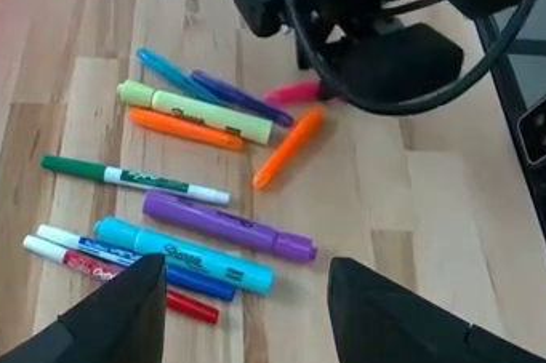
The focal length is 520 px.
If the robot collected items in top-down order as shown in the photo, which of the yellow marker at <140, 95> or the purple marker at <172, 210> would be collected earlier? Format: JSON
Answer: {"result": "the yellow marker"}
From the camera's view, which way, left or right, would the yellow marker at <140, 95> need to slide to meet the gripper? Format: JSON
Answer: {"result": "right"}
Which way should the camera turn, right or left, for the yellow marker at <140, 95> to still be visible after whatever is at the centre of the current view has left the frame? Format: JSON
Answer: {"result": "left"}
